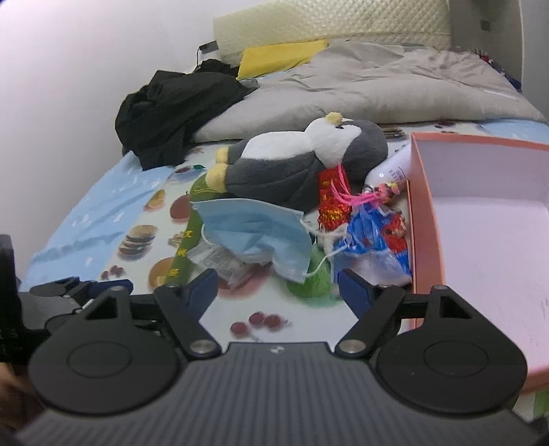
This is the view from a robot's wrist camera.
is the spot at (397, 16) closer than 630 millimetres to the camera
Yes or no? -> no
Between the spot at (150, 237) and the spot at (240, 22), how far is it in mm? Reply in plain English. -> roughly 1863 millimetres
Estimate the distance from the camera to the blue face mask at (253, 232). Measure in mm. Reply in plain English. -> Depth: 321 millimetres.
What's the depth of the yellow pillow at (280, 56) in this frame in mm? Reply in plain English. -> It's about 1505 millimetres away.
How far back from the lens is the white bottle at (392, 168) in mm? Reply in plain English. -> 383 millimetres, roughly.
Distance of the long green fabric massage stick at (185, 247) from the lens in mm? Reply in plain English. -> It's 381 millimetres away.
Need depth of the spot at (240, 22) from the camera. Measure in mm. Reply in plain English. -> About 1554 millimetres.
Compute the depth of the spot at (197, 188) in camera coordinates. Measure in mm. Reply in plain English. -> That's 479 millimetres.
